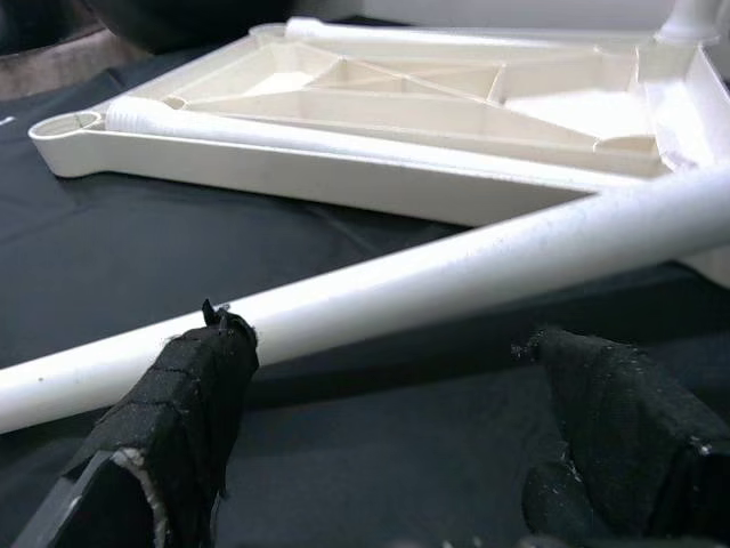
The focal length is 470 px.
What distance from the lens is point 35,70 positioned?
75.9 cm

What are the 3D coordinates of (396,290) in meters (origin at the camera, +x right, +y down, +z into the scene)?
(0.009, 0.005, 0.163)

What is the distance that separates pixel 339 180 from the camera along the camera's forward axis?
29.3 cm

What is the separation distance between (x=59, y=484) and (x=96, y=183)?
14.20 inches

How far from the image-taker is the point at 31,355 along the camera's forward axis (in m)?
0.219

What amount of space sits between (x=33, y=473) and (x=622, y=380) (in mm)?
200

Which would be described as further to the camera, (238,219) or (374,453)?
(238,219)

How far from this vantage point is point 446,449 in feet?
0.552

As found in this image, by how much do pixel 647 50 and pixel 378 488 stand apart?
47.6 centimetres

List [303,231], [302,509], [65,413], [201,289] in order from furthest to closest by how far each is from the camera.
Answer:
[303,231], [201,289], [65,413], [302,509]

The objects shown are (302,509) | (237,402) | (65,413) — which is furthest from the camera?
(65,413)

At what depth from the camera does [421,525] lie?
0.489 feet

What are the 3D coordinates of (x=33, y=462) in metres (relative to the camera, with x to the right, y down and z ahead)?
(-0.127, 0.071, 0.175)

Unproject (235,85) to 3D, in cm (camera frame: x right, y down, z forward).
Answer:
(-13.7, -19.4, 47.1)

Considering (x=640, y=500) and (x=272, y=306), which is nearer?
(x=640, y=500)

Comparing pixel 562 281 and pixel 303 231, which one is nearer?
pixel 562 281

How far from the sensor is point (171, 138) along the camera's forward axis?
0.326 m

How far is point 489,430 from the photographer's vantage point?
0.173m

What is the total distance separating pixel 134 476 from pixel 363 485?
4.47 inches

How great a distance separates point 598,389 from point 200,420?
68 millimetres

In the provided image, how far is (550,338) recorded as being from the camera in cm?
9.9

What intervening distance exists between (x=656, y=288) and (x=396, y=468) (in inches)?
6.14

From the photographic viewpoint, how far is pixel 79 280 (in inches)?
10.38
